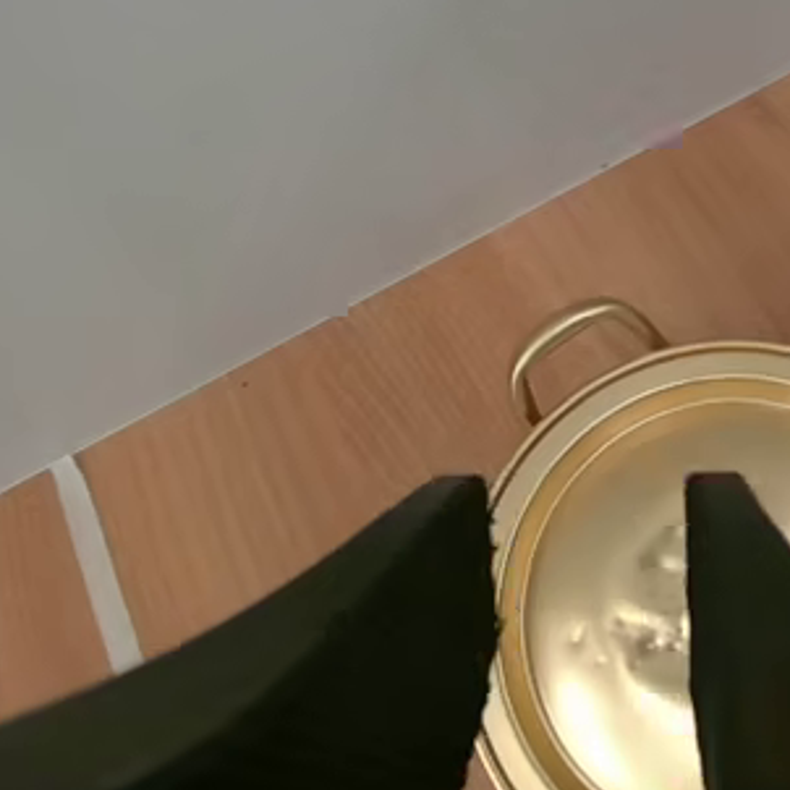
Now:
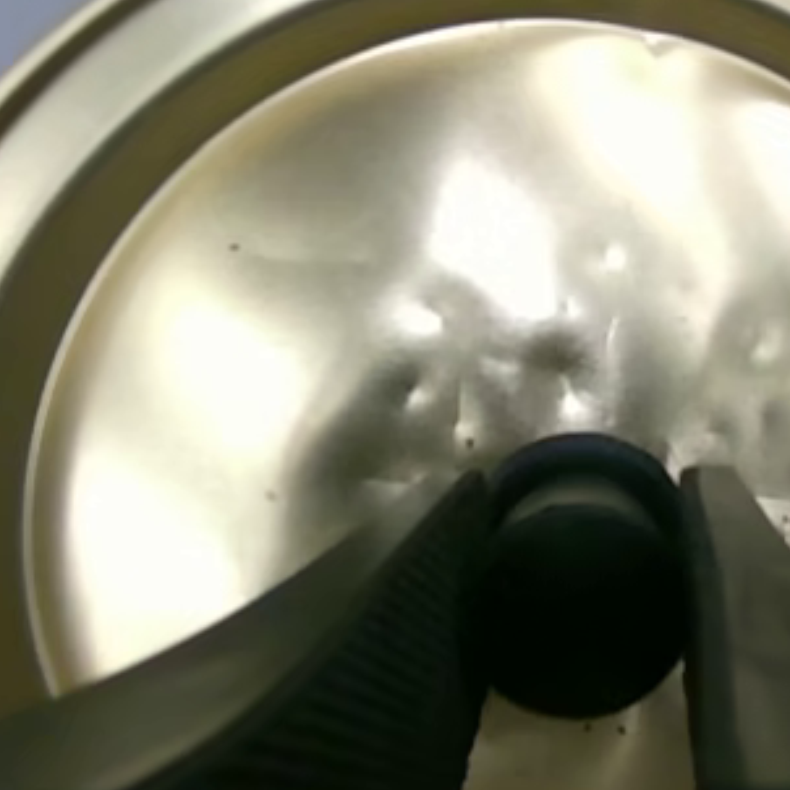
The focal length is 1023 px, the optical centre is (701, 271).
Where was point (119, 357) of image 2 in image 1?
out of view
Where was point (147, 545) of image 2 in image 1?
out of view
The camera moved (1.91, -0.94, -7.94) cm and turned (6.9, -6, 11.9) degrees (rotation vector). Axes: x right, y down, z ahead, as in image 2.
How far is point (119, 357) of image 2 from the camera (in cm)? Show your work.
Match in image 1: out of view, so can't triangulate
Depth ≈ 15.5 cm
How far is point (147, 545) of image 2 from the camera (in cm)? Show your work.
Match in image 1: out of view, so can't triangulate
Depth ≈ 15.2 cm
